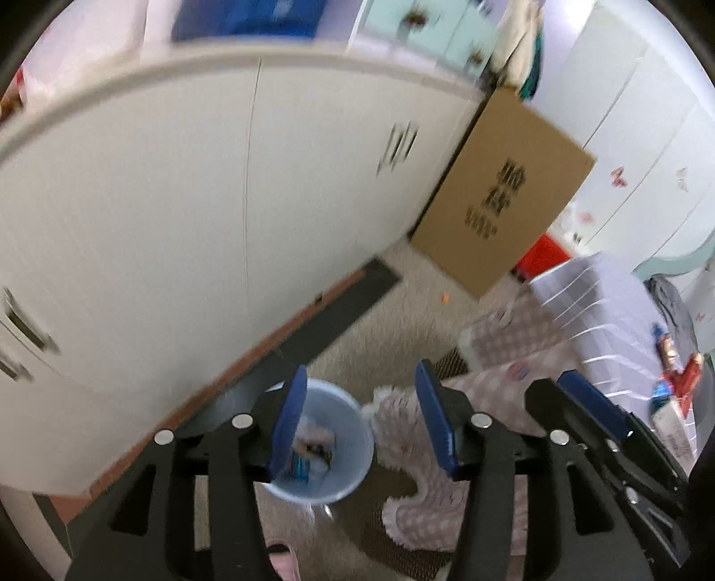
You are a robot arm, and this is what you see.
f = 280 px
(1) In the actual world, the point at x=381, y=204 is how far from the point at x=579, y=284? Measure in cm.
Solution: 60.0 cm
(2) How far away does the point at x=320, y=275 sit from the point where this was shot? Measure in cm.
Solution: 77.7 cm
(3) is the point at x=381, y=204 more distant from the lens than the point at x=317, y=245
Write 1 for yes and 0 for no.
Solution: 1
